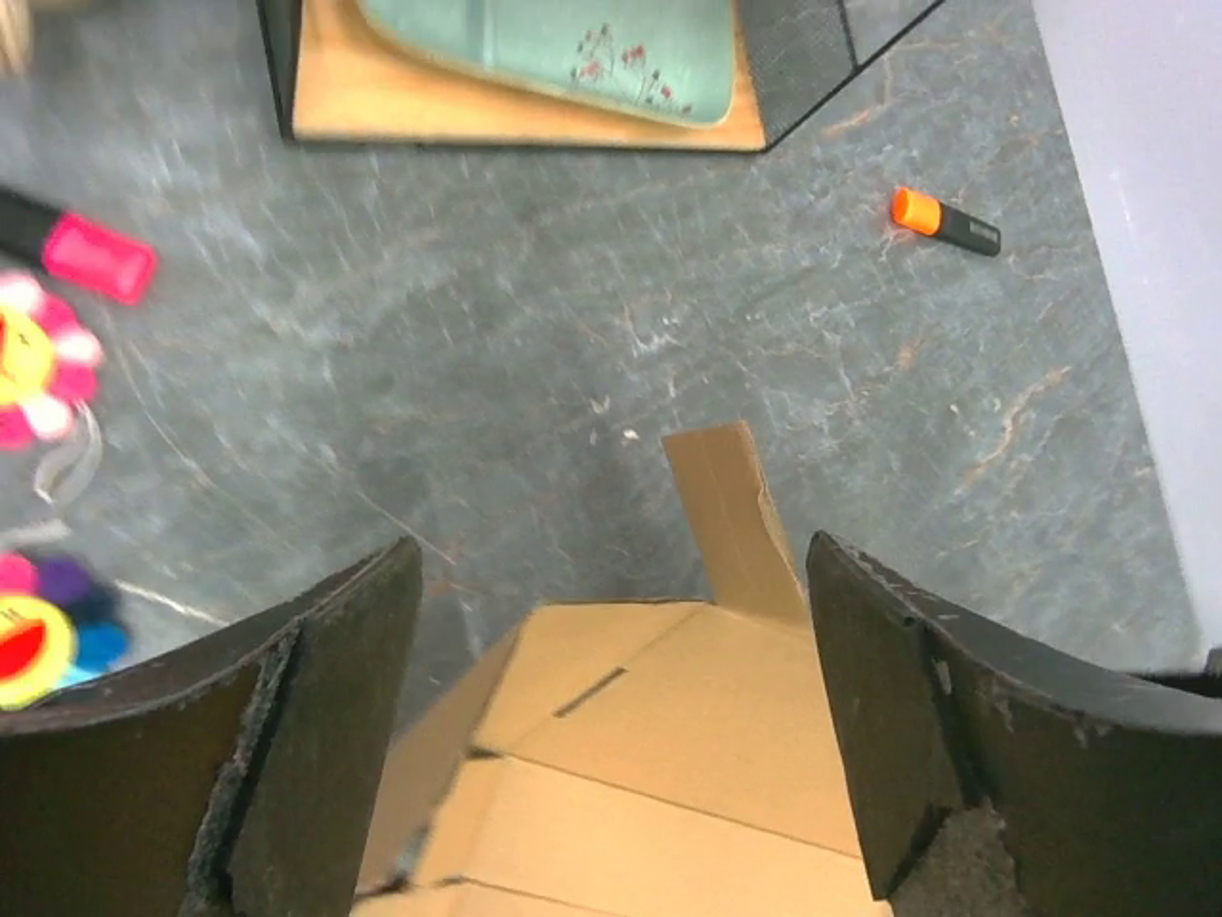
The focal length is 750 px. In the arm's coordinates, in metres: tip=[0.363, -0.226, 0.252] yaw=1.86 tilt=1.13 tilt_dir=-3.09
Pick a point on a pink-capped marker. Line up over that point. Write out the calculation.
Pink-capped marker: at (83, 253)
Where the gripper would land: (405, 587)
Offset right in the image ~ -0.142 m
Offset up in the image ~ 0.135 m
Image right, in the arm's axes = (cos(yaw), sin(yaw)) = (cos(1.86), sin(1.86)) = (-0.285, 0.958)
Image up, in the arm's axes = (-sin(yaw), cos(yaw)) = (-0.958, -0.285)
Move = offset right * image right + offset up * image up = -0.142 * (-0.285, 0.958) + 0.135 * (-0.958, -0.285) = (-0.089, -0.175) m
Goal = tip + move = (0.363, -0.226) + (-0.089, -0.175) = (0.274, -0.401) m
Distance to move = sqrt((-0.089)**2 + (-0.175)**2) = 0.196 m
Lined up before moving (within 0.02 m)? 0.196 >= 0.02, so no
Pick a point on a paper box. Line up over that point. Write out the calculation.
Paper box: at (566, 759)
Where the gripper would land: (405, 587)
Offset right in the image ~ 0.080 m
Offset up in the image ~ -0.083 m
Image right, in the arm's axes = (cos(yaw), sin(yaw)) = (cos(1.86), sin(1.86)) = (-0.285, 0.958)
Image up, in the arm's axes = (-sin(yaw), cos(yaw)) = (-0.958, -0.285)
Move = offset right * image right + offset up * image up = 0.080 * (-0.285, 0.958) + (-0.083) * (-0.958, -0.285) = (0.057, 0.100) m
Goal = tip + move = (0.363, -0.226) + (0.057, 0.100) = (0.420, -0.126) m
Distance to move = sqrt(0.057**2 + 0.100**2) = 0.115 m
Lined up before moving (within 0.02 m)? 0.115 >= 0.02, so no
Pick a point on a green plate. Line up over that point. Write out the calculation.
Green plate: at (646, 58)
Where the gripper would land: (405, 587)
Offset right in the image ~ 0.116 m
Offset up in the image ~ 0.305 m
Image right, in the arm's axes = (cos(yaw), sin(yaw)) = (cos(1.86), sin(1.86)) = (-0.285, 0.958)
Image up, in the arm's axes = (-sin(yaw), cos(yaw)) = (-0.958, -0.285)
Move = offset right * image right + offset up * image up = 0.116 * (-0.285, 0.958) + 0.305 * (-0.958, -0.285) = (-0.325, 0.024) m
Goal = tip + move = (0.363, -0.226) + (-0.325, 0.024) = (0.038, -0.202) m
Distance to move = sqrt((-0.325)**2 + 0.024**2) = 0.326 m
Lined up before moving (within 0.02 m)? 0.326 >= 0.02, so no
